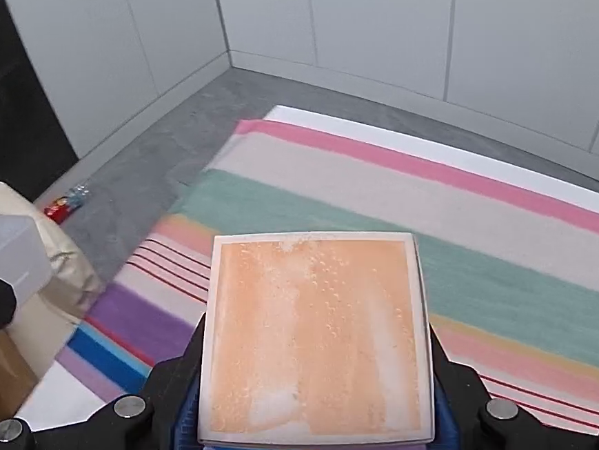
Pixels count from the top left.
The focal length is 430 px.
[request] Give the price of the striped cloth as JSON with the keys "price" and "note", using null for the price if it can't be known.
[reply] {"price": null, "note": "The price can't be told from the photo."}
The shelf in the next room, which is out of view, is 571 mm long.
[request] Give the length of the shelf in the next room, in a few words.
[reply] 571 mm
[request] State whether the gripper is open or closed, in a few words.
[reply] Partly open, around an object
[request] Between the striped rug at (x=515, y=278) and the orange-faced box at (x=316, y=333), which is at greater depth?
[reply] the striped rug
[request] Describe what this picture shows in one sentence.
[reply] A square, box-like object with a peach-orange face and a pale border is at the gripper, above a multicoloured striped cloth, with a grey floor and pale panels behind.
